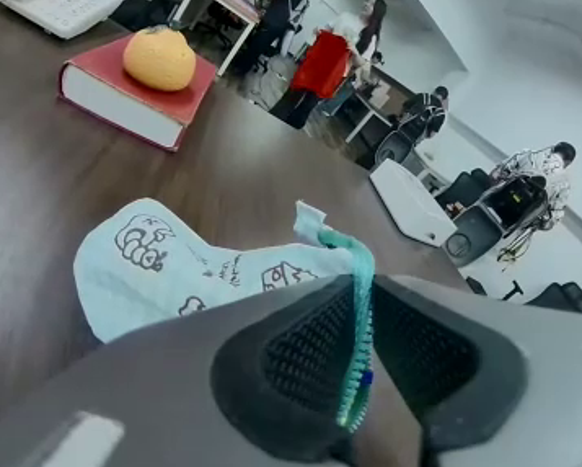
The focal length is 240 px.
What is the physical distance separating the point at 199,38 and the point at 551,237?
4.995 meters

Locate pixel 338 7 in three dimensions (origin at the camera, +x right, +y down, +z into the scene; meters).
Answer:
(0.738, -4.910, 3.874)

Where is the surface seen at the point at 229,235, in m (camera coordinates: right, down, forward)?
(-0.072, 0.004, 0.302)

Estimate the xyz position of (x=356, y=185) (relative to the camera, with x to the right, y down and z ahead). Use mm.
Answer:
(172, -126, 637)

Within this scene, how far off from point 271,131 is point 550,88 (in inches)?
131.34

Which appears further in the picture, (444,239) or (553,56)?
(553,56)

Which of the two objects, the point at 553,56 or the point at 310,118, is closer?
the point at 553,56

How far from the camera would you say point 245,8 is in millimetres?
2123

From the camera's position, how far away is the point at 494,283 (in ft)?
6.721

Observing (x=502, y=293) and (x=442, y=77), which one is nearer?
(x=502, y=293)

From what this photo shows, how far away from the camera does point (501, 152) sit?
80.43 inches

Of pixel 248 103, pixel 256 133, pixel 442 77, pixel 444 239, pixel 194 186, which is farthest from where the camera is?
pixel 442 77

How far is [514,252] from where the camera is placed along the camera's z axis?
1657mm

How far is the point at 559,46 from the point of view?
1185 mm

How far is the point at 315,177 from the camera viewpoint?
532 millimetres

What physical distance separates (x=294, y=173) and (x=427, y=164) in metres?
2.716

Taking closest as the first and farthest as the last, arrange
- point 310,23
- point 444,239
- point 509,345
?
point 509,345, point 444,239, point 310,23

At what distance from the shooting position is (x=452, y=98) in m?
2.584

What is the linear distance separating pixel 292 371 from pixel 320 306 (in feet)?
0.080

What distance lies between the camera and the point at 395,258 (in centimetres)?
48.8

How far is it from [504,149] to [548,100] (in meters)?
0.834

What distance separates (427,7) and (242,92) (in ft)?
8.086

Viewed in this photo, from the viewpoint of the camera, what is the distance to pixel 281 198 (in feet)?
1.341
